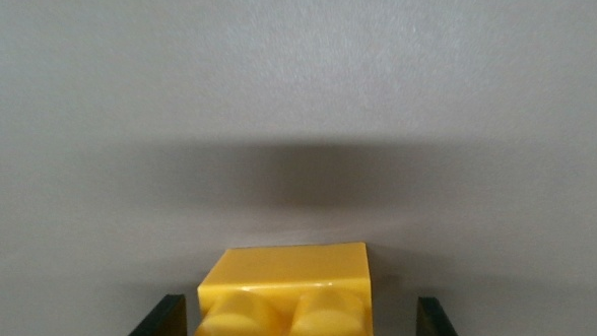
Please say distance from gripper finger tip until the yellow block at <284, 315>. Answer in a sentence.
The distance separating the yellow block at <284, 315> from the fingertips is 24mm.
